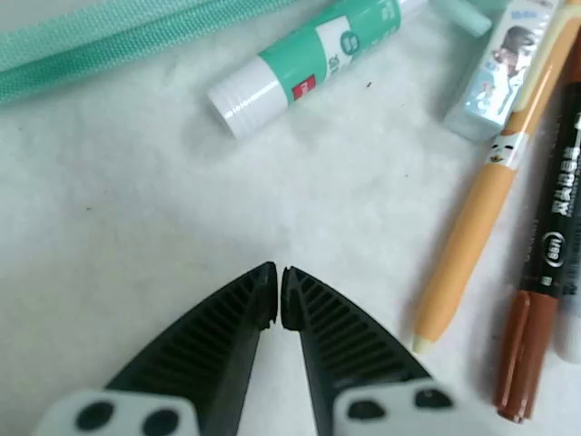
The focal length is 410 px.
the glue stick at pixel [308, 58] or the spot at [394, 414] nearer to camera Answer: spot at [394, 414]
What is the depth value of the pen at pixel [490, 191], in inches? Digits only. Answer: 6.0
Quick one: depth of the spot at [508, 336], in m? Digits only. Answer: 0.154
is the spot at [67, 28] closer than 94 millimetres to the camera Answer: no
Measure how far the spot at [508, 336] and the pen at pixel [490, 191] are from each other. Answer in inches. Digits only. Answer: 2.2
